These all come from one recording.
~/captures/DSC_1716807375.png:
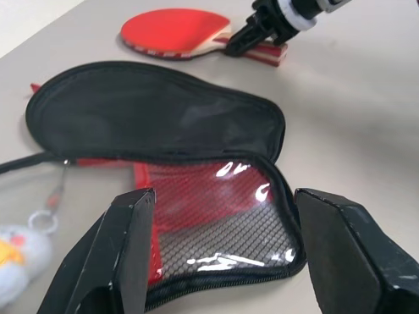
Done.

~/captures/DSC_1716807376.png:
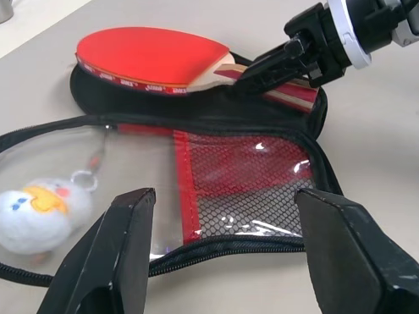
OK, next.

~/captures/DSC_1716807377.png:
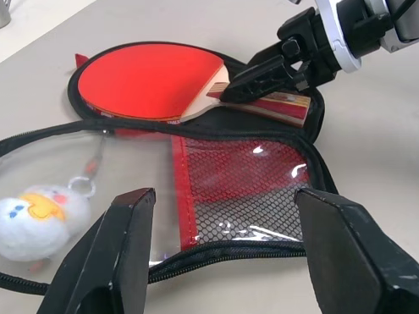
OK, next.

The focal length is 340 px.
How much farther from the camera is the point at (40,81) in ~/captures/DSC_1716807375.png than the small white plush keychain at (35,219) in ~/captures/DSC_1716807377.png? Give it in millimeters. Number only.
246

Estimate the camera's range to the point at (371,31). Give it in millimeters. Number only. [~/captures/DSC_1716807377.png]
241

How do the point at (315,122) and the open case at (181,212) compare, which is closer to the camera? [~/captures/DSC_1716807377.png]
open case at (181,212)

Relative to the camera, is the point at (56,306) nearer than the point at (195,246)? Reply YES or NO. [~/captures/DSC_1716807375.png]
YES

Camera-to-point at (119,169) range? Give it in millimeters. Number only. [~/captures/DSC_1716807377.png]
290

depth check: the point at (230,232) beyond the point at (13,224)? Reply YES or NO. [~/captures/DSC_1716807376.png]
YES

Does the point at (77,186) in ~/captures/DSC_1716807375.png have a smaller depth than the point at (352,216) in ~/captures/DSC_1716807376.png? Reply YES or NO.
NO

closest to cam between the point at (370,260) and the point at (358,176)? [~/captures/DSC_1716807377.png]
point at (370,260)

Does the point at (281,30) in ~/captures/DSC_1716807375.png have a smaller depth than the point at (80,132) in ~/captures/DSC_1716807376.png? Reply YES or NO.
NO

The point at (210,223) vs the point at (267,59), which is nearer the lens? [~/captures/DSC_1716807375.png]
point at (210,223)

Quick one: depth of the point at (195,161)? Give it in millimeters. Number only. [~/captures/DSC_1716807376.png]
264

